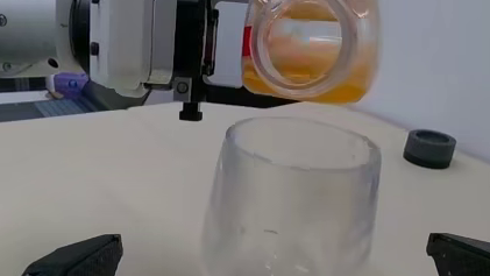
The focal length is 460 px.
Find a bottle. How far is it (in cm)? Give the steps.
Pixel: (311, 41)
Endpoints: (243, 39), (379, 50)
Size in pixels = sqrt((379 - 243)^2 + (50 - 39)^2) = 136 px
True size ≈ 6.0 cm
Distance from the camera = focal length * true size / size in pixels = 460 * 6.0 / 136 = 20.3 cm
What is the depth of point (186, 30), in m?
0.226
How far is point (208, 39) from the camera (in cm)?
23.8
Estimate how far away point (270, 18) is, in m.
0.195
